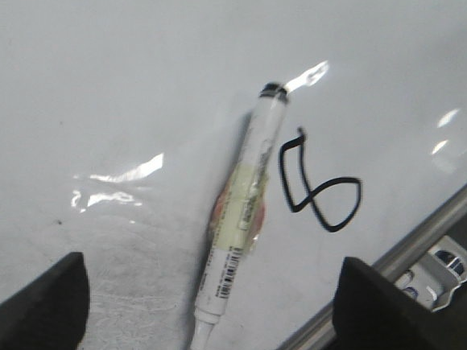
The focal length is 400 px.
Question: For alignment with the marker near [245, 186], would you move the gripper left or right?
Answer: Right.

Question: How far must you still advance to be level with the marker near [245, 186], in mm? Roughly is fine.
Answer: 78 mm.

